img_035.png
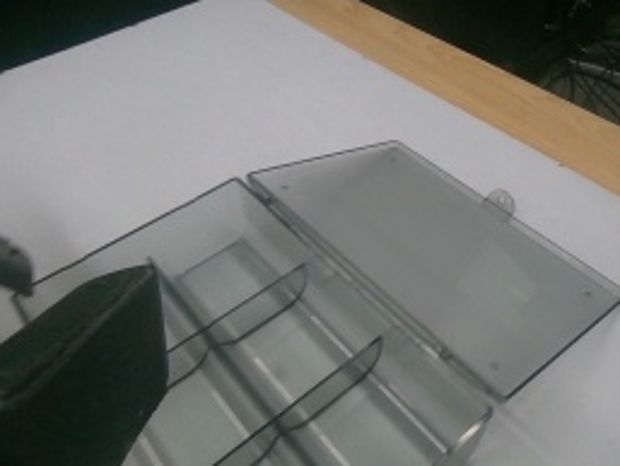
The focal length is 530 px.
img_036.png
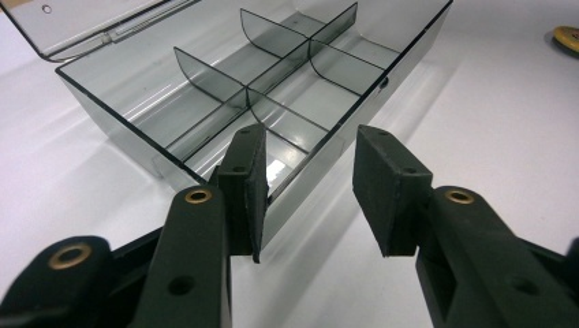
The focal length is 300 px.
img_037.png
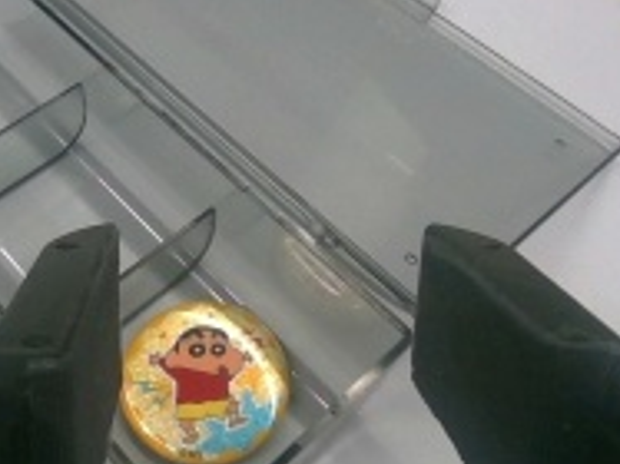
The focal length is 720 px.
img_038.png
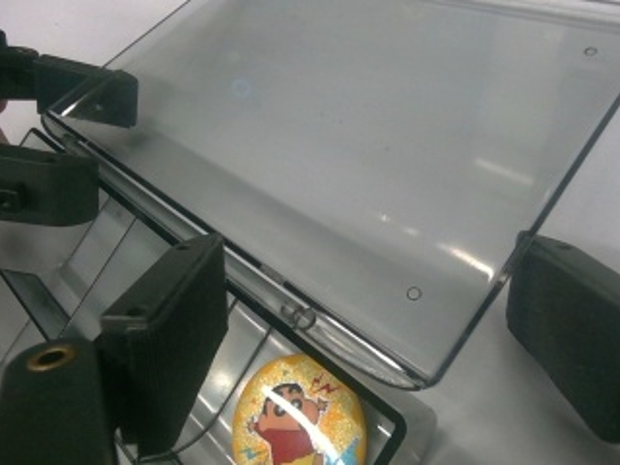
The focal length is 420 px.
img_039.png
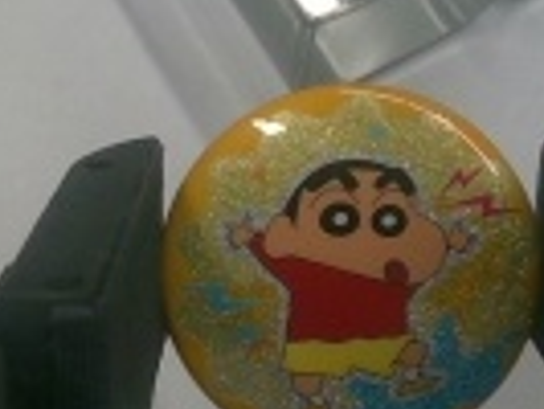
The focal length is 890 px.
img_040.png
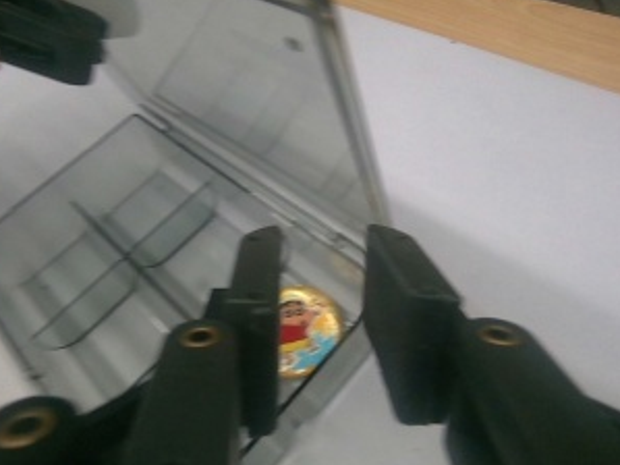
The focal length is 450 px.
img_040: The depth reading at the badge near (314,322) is 21 cm.
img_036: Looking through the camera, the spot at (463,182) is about 15 cm away.
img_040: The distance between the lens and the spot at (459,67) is 30 cm.
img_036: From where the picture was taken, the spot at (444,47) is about 23 cm away.
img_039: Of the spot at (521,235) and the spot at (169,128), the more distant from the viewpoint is the spot at (169,128).
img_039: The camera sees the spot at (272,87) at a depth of 22 cm.
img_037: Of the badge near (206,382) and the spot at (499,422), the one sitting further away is the badge near (206,382).
